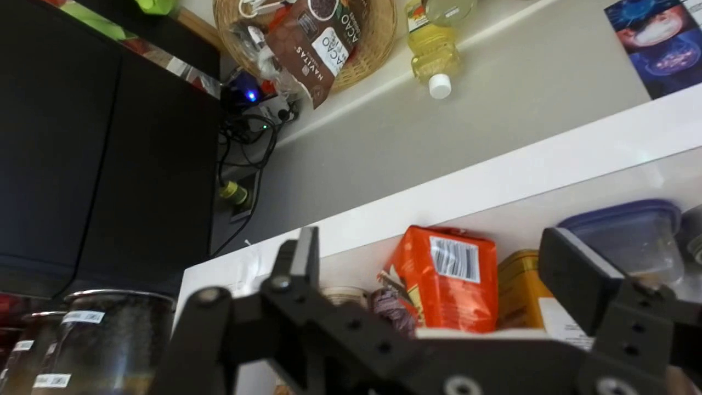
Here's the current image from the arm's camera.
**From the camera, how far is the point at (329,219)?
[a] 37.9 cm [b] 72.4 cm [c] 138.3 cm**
a

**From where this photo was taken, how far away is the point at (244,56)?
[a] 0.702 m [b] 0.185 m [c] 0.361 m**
a

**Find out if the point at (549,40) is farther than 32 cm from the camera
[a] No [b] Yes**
b

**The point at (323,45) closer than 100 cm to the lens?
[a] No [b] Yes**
b

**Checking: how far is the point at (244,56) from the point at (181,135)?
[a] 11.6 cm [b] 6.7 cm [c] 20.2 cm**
c

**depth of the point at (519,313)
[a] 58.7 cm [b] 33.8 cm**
b

